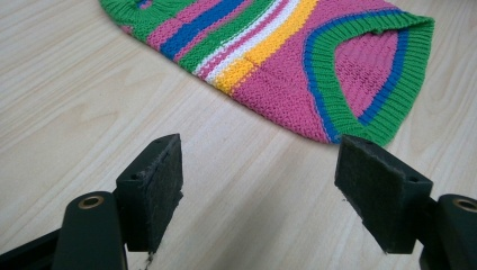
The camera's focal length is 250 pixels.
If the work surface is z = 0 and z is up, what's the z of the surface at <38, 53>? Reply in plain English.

It's 0 cm up.

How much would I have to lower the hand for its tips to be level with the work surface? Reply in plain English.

The tips are 3 cm up.

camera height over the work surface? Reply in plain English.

It's 14 cm up.

